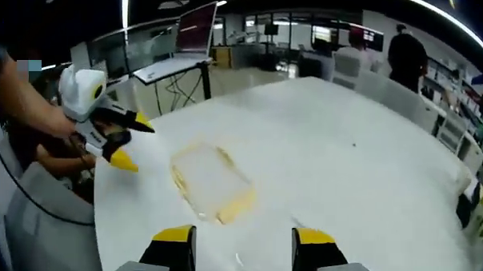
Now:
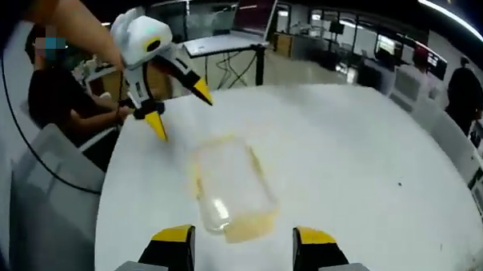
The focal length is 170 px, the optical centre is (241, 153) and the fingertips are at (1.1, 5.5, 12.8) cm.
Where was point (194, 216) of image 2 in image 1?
[186, 211]
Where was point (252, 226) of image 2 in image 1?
[235, 206]
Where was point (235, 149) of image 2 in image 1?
[205, 152]
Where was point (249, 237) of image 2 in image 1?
[236, 215]
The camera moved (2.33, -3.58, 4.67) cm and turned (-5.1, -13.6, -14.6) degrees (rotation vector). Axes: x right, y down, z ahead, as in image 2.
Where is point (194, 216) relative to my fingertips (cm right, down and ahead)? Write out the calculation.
Same point in image 1: (186, 211)
Lens distortion: small
With the camera's turn undone = (186, 211) rotated by (5.1, 13.6, 14.6) degrees = (219, 183)
Parallax in y = 183 − 216 = -33 px
Pixels from centre = 183 − 153 = 30 px
Depth = (focal length × move down − pixels from centre × move ahead) ÷ parallax = (170 × (-3.58) − 30 × 4.67) ÷ (-33) = (-608.6 − 140.1) ÷ (-33) = -748.7 ÷ (-33) = 22.7 cm
Right of the camera ≈ -6.8 cm
Down from the camera ≈ 9.1 cm
From the fingertips = (right, down, depth) − fingertips = (-6.8, 9.1, 22.7) − (1.1, 5.5, 12.8) = (-7.9, 3.6, 9.9) cm
Between the fingers? no
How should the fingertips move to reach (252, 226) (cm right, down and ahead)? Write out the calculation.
Same point in image 1: (235, 206)
Lens distortion: too large to triangulate
Depth ≈ 20.7 cm
Right of the camera ≈ 1.3 cm
Down from the camera ≈ 9.5 cm
From the fingertips = (right, down, depth) − fingertips = (1.3, 9.5, 20.7) − (1.1, 5.5, 12.8) = (0.2, 4.0, 7.9) cm
Between the fingers? no
